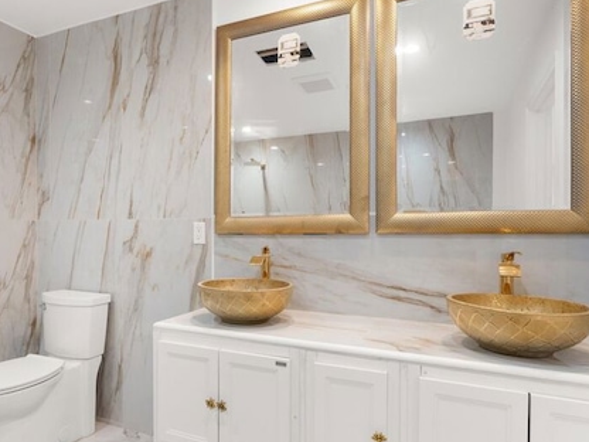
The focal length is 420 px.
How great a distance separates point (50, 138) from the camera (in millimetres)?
2543

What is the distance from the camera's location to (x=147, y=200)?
7.53 ft

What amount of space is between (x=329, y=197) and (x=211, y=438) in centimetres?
112

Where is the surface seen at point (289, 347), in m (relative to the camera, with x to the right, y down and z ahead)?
(-0.02, 0.45, 1.48)

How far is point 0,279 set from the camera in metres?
2.32

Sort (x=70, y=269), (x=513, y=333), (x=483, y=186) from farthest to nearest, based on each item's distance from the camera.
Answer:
(x=70, y=269), (x=483, y=186), (x=513, y=333)

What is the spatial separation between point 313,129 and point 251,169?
0.36 meters

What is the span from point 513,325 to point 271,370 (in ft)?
2.54

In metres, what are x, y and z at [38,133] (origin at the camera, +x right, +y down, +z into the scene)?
(-1.67, -0.57, 2.57)

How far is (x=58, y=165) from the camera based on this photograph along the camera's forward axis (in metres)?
2.52

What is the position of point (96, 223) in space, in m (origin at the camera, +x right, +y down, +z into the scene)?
(-1.20, 0.01, 2.42)

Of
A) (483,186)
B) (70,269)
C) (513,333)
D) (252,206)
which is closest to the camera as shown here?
(513,333)

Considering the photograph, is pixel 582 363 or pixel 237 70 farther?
pixel 237 70

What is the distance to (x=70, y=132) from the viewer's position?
2.49 m

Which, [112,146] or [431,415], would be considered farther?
[112,146]

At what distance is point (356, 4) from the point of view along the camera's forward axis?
191cm

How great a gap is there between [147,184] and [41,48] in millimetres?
1255

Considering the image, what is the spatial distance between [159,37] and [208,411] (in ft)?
6.38

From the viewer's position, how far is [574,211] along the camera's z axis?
163cm

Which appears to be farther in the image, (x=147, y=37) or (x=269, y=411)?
(x=147, y=37)

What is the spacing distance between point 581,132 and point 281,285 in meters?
1.27

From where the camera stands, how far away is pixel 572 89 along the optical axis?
5.42 feet

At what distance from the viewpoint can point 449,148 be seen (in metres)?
1.80
